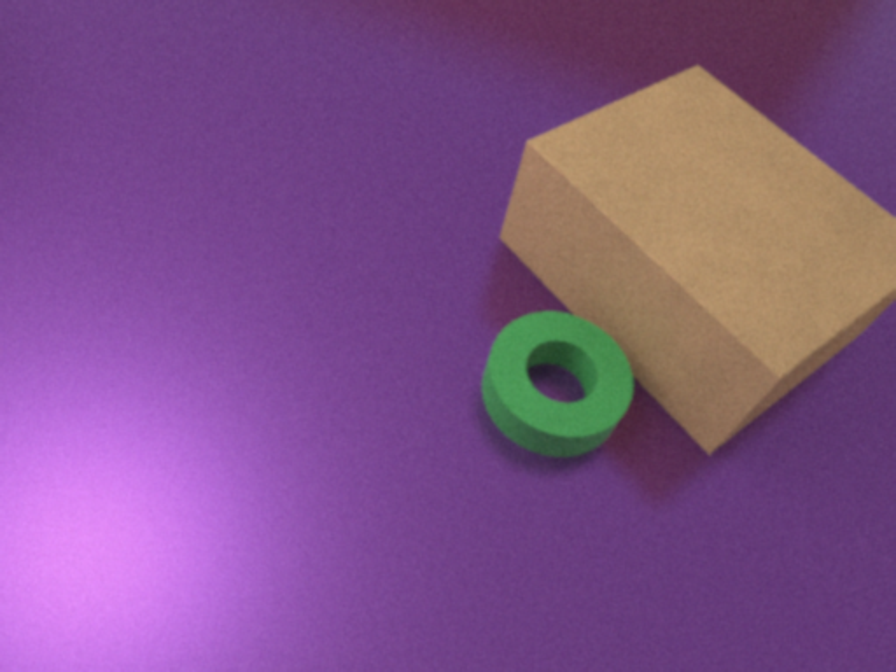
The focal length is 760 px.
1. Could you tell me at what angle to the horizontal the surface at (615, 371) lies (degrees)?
0°
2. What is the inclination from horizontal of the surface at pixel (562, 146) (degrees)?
0°
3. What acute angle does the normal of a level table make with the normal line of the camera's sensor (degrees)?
35°
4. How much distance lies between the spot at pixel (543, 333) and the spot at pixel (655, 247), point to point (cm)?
6 centimeters
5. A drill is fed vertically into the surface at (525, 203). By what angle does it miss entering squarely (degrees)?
90°
